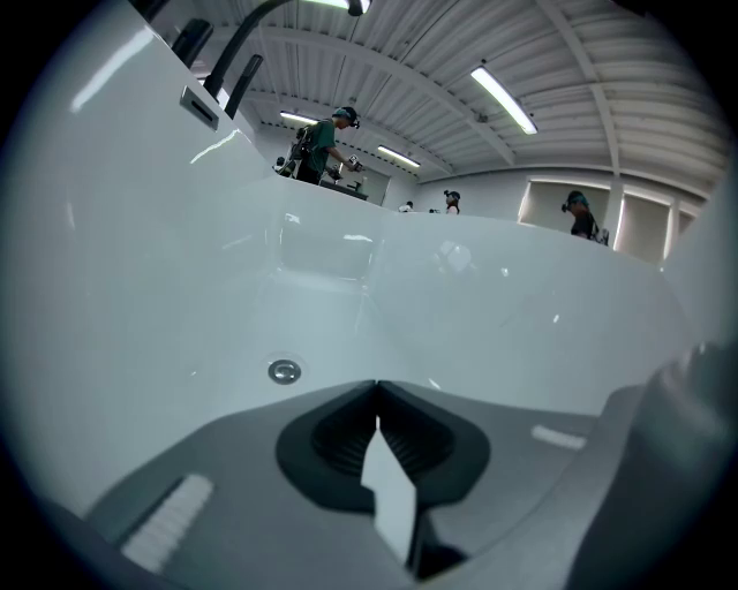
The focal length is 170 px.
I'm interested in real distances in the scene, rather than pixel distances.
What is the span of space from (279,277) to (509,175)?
4604mm

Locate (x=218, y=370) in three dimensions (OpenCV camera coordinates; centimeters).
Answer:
(-29.7, 15.0, 25.2)

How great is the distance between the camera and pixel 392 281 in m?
0.719

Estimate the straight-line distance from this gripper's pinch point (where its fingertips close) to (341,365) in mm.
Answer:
314

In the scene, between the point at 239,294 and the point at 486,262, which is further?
the point at 239,294

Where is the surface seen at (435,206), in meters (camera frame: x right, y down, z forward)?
(1.822, -2.523, 4.601)

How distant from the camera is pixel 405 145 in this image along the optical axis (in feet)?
11.433

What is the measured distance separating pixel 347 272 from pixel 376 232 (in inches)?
10.27

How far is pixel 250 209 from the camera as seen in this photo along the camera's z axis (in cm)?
47.5

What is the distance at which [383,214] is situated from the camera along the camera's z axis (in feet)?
2.875

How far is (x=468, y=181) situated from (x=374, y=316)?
4858 mm

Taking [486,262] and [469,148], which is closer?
[486,262]

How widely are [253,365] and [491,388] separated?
49.9 cm

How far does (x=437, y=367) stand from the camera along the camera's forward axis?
43.5 cm

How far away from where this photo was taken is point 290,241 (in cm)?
75.7

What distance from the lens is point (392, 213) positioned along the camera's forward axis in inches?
34.21

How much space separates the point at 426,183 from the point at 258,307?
6.299 m

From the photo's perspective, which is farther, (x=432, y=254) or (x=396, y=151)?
(x=396, y=151)

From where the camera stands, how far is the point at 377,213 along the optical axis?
2.839 ft

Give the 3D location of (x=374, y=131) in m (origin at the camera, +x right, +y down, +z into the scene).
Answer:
(0.031, -3.808, 3.211)

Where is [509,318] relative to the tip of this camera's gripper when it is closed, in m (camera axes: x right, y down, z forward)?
(0.280, 0.001, 0.200)

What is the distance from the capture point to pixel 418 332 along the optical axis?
53.2 cm

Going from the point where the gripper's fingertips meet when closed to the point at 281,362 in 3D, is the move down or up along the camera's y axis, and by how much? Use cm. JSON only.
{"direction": "down", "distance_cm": 9.8}

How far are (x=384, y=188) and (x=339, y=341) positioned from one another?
5757mm

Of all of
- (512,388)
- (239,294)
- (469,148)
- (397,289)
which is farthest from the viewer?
(469,148)

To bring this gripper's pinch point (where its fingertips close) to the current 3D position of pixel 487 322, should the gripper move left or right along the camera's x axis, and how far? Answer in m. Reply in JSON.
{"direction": "right", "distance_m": 0.254}

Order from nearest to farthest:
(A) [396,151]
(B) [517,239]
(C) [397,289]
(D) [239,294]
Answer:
(B) [517,239], (D) [239,294], (C) [397,289], (A) [396,151]
